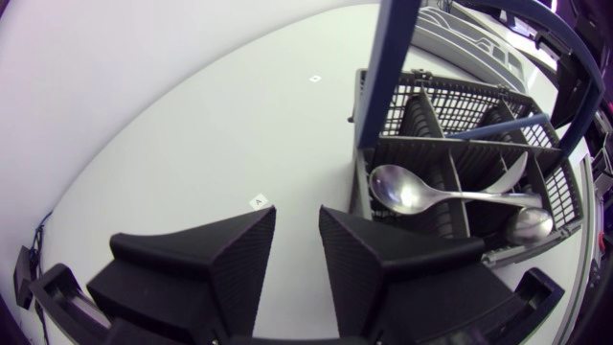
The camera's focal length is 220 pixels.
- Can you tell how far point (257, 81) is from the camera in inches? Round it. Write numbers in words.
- fifteen inches
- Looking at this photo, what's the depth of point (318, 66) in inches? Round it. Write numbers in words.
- fifteen inches
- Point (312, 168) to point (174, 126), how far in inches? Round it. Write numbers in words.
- ten inches
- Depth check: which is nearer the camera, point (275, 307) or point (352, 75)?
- point (275, 307)
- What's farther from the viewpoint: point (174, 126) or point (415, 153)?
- point (174, 126)
